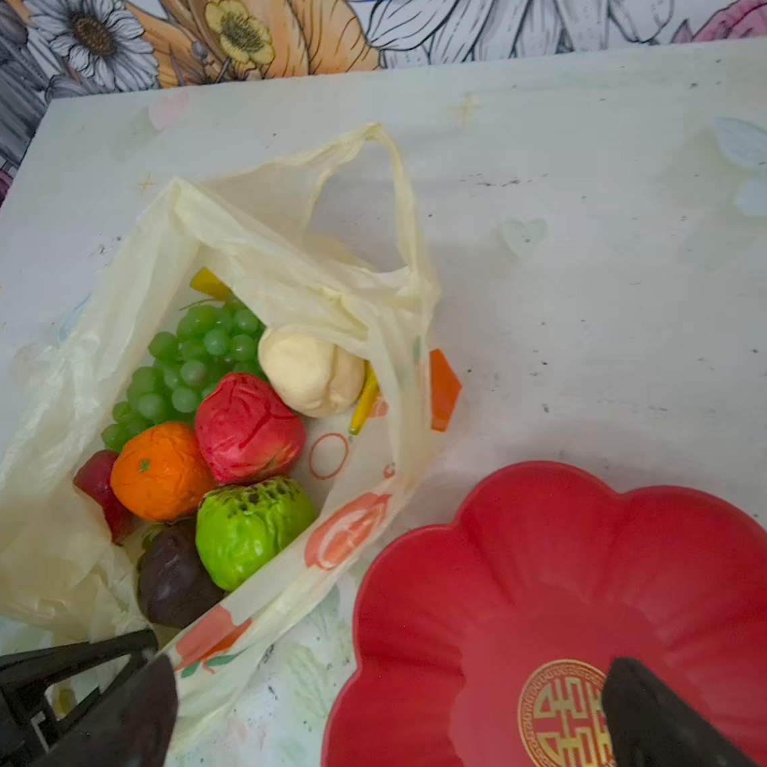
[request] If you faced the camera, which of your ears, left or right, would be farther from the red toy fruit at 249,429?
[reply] Left.
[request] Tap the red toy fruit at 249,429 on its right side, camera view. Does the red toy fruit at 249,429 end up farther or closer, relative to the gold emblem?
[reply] Farther.
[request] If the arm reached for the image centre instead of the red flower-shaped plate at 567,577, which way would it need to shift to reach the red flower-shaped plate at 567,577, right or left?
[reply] Right.
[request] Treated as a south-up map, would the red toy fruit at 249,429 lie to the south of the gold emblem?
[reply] Yes.
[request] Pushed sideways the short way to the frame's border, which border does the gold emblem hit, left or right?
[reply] Right.
